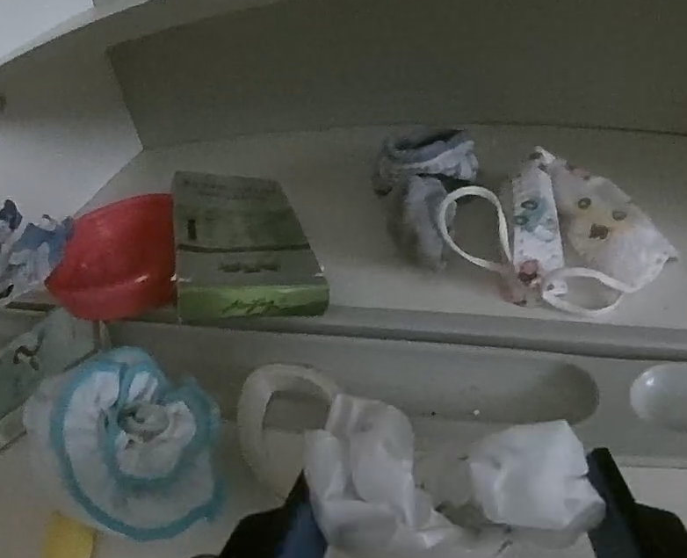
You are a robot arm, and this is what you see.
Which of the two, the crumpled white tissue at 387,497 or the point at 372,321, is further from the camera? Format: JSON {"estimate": "point at 372,321"}
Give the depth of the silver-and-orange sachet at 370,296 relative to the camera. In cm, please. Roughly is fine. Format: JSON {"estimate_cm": null}
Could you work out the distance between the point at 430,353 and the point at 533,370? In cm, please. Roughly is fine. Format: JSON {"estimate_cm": 4}
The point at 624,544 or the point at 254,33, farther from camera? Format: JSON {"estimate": "point at 254,33"}
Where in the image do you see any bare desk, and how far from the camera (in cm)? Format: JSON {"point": null, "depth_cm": null}
